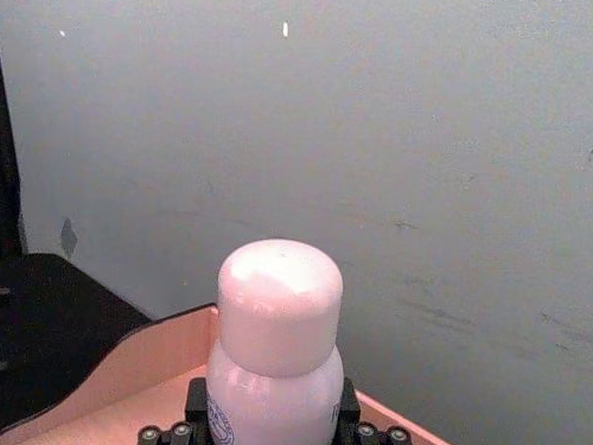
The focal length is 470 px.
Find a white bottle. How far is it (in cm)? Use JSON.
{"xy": [273, 372], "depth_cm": 11.9}
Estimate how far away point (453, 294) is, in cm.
33.9
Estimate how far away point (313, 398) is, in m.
0.124
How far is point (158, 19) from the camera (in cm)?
52.1
